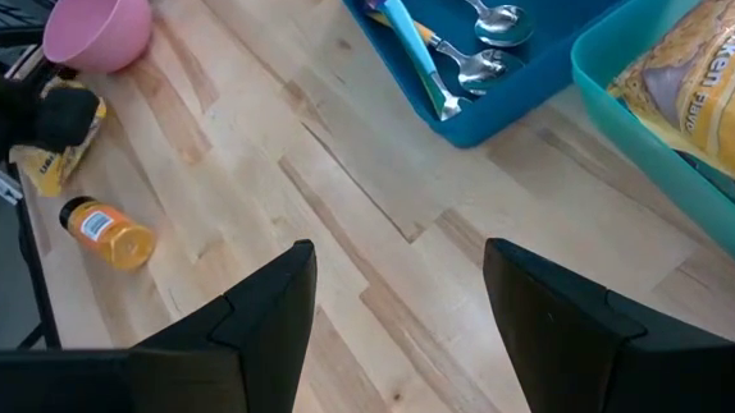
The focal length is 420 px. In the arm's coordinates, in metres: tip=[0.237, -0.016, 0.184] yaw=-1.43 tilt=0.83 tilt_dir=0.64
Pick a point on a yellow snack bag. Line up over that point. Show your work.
Yellow snack bag: pixel (701, 87)
Going straight down, the gripper lands at: (527, 311)
Error right in the picture ≈ 0.102 m
Error up in the picture ≈ 0.096 m
Picture right, in the arm's axes = (cos(yaw), sin(yaw)) = (cos(-1.43), sin(-1.43)) = (0.140, -0.990)
Picture up, in the arm's axes = (-sin(yaw), cos(yaw)) = (0.990, 0.140)
Move = error right * picture right + error up * picture up = 0.102 * (0.140, -0.990) + 0.096 * (0.990, 0.140) = (0.109, -0.088) m
New position = tip + move = (0.237, -0.016) + (0.109, -0.088) = (0.346, -0.104) m
Distance to move = sqrt(0.109^2 + (-0.088)^2) = 0.140 m
Lined up before moving (within 0.02 m)? 0.140 >= 0.02, so no
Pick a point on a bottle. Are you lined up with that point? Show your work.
Bottle: pixel (106, 232)
Going straight down, the gripper lands at: (527, 311)
Error right in the picture ≈ -0.372 m
Error up in the picture ≈ 0.083 m
Picture right, in the arm's axes = (cos(yaw), sin(yaw)) = (cos(-1.43), sin(-1.43)) = (0.140, -0.990)
Picture up, in the arm's axes = (-sin(yaw), cos(yaw)) = (0.990, 0.140)
Move = error right * picture right + error up * picture up = -0.372 * (0.140, -0.990) + 0.083 * (0.990, 0.140) = (0.030, 0.380) m
New position = tip + move = (0.237, -0.016) + (0.030, 0.380) = (0.267, 0.364) m
Distance to move = sqrt(0.030^2 + 0.380^2) = 0.381 m
Lined up (within 0.02 m)? 0.381 >= 0.02, so no
